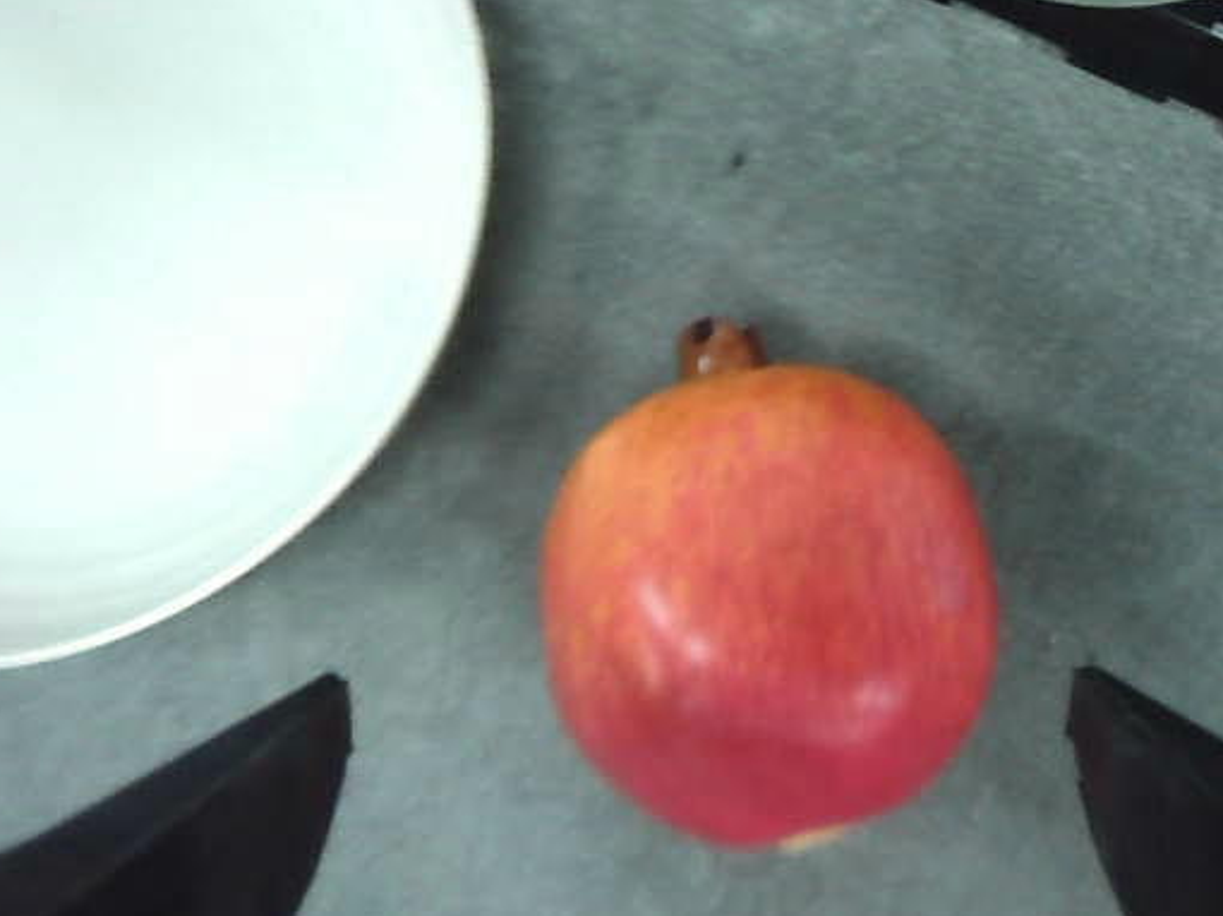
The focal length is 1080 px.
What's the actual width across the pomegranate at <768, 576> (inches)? Probably around 2.9 in.
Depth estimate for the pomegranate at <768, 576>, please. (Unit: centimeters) Approximately 15.1 cm.
